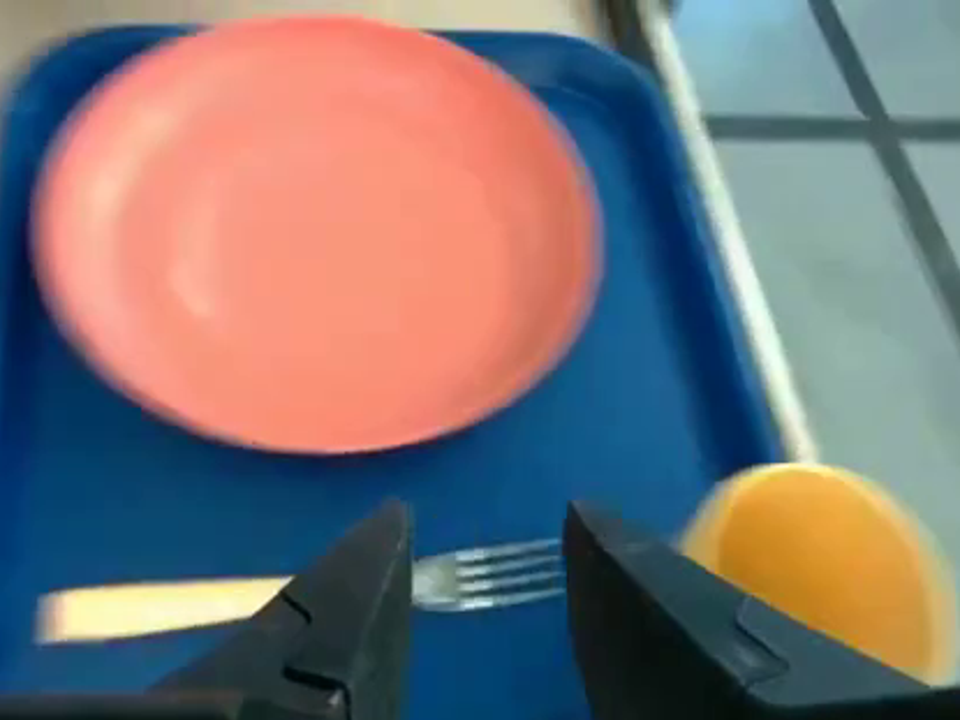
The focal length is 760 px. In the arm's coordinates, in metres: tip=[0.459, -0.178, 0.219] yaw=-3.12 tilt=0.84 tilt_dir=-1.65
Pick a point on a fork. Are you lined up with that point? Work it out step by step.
Fork: at (507, 575)
Spot straight below the gripper: (397, 702)
Offset right in the picture ≈ 0.045 m
Offset up in the picture ≈ 0.051 m
Picture right, in the arm's axes = (cos(yaw), sin(yaw)) = (cos(-3.12), sin(-3.12)) = (-1.000, -0.022)
Picture up, in the arm's axes = (-sin(yaw), cos(yaw)) = (0.022, -1.000)
Move = offset right · picture right + offset up · picture up = 0.045 · (-1.000, -0.022) + 0.051 · (0.022, -1.000) = (-0.044, -0.052) m
Goal = tip + move = (0.459, -0.178) + (-0.044, -0.052) = (0.415, -0.230) m
Distance to move = √((-0.044)² + (-0.052)²) = 0.068 m
Lined up (within 0.02 m)? 0.068 ≥ 0.02, so no
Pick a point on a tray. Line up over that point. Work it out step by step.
Tray: at (100, 498)
Spot straight below the gripper: (397, 702)
Offset right in the picture ≈ -0.126 m
Offset up in the picture ≈ 0.077 m
Picture right, in the arm's axes = (cos(yaw), sin(yaw)) = (cos(-3.12), sin(-3.12)) = (-1.000, -0.022)
Picture up, in the arm's axes = (-sin(yaw), cos(yaw)) = (0.022, -1.000)
Move = offset right · picture right + offset up · picture up = -0.126 · (-1.000, -0.022) + 0.077 · (0.022, -1.000) = (0.128, -0.074) m
Goal = tip + move = (0.459, -0.178) + (0.128, -0.074) = (0.587, -0.252) m
Distance to move = √(0.128² + (-0.074)²) = 0.148 m
Already lined up (within 0.02 m)? 0.148 ≥ 0.02, so no
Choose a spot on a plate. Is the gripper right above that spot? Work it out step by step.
Plate: at (315, 232)
Spot straight below the gripper: (397, 702)
Offset right in the picture ≈ -0.048 m
Offset up in the picture ≈ 0.220 m
Picture right, in the arm's axes = (cos(yaw), sin(yaw)) = (cos(-3.12), sin(-3.12)) = (-1.000, -0.022)
Picture up, in the arm's axes = (-sin(yaw), cos(yaw)) = (0.022, -1.000)
Move = offset right · picture right + offset up · picture up = -0.048 · (-1.000, -0.022) + 0.220 · (0.022, -1.000) = (0.053, -0.219) m
Goal = tip + move = (0.459, -0.178) + (0.053, -0.219) = (0.512, -0.397) m
Distance to move = √(0.053² + (-0.219)²) = 0.225 m
Lined up (within 0.02 m)? 0.225 ≥ 0.02, so no
